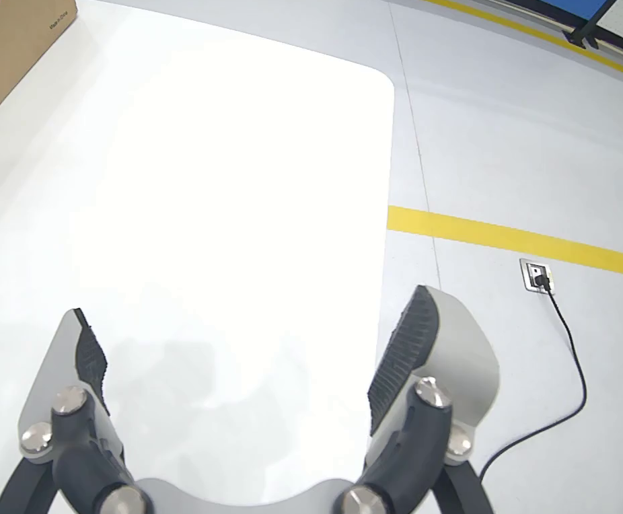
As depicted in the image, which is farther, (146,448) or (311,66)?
(311,66)

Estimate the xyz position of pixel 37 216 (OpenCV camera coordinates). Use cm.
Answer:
(-21.8, -3.2, 23.0)

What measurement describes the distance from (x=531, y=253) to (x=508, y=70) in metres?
1.09

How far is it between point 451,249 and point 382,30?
120.5 centimetres

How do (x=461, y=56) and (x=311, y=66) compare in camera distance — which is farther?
(x=461, y=56)

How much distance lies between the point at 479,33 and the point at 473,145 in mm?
910

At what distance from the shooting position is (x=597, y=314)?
120.7 centimetres

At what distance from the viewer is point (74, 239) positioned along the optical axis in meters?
0.23

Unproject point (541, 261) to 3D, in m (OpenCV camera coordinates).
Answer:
(0.803, 0.023, 1.253)

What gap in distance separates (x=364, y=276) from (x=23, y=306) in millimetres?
260

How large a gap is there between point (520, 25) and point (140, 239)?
8.562ft

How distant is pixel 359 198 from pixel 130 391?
0.25 metres

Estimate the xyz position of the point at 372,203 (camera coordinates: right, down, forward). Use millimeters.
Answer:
(55, -46, 319)

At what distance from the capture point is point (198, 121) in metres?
0.32

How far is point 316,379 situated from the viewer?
232 mm

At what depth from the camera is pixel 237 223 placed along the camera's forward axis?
275mm

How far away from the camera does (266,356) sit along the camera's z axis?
9.06 inches

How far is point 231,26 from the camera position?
1435 mm

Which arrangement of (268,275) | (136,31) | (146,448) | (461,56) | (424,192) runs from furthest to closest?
1. (461,56)
2. (424,192)
3. (136,31)
4. (268,275)
5. (146,448)

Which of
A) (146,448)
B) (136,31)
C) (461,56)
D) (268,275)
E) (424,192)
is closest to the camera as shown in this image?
(146,448)

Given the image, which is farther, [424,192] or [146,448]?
[424,192]

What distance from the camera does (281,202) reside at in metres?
0.30

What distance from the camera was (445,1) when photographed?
1.96 m
